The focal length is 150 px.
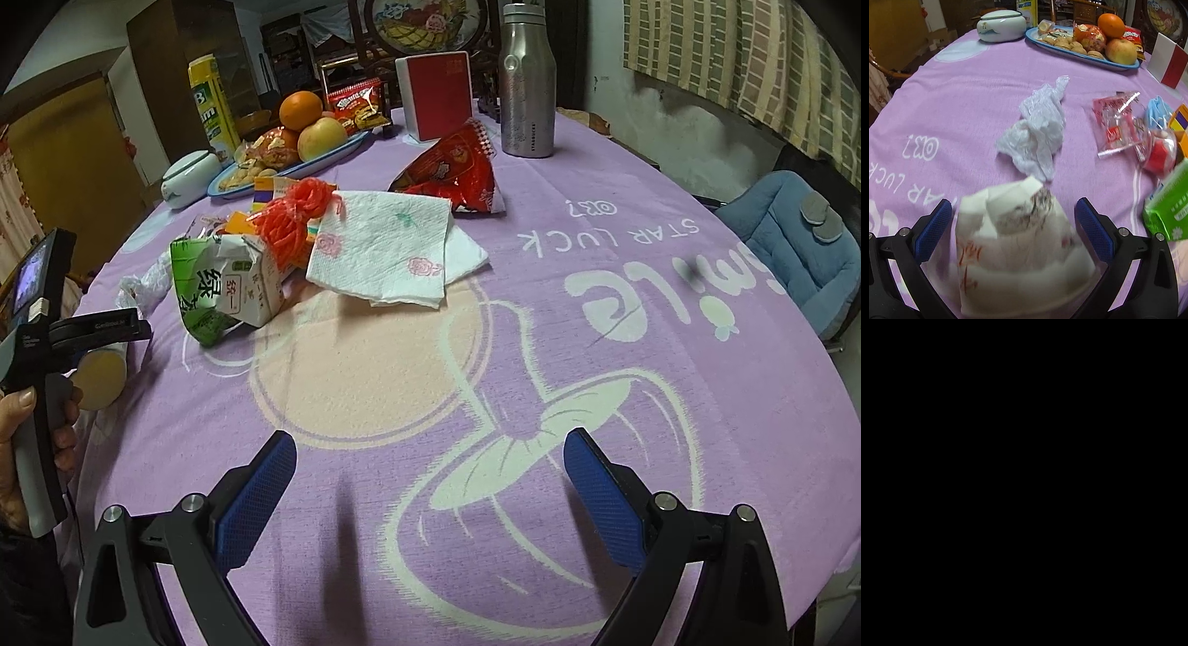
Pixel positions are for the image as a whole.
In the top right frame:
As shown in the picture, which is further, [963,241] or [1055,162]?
[1055,162]

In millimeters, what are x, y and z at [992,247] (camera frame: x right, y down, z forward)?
(-21, 55, 81)

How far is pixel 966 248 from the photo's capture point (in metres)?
0.08

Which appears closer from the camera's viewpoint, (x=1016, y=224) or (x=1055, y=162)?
(x=1016, y=224)

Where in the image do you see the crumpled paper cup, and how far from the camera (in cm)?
(1016, 243), 8.3 cm

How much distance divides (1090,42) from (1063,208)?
343 mm

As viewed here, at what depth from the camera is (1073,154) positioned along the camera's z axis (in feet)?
0.47

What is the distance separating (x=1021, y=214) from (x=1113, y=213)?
8.7 centimetres

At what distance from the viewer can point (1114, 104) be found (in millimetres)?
125

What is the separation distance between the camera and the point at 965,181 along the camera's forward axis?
0.13 meters

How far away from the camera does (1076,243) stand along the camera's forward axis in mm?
92

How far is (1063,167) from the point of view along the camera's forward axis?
0.450 feet

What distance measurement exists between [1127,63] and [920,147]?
1.374 feet

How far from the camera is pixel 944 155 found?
0.459 ft

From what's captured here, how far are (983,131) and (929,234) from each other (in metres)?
0.12

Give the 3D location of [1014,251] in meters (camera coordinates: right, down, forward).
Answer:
(-0.007, 0.057, 0.081)

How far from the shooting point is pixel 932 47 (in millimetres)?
1255

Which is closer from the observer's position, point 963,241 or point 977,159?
point 963,241
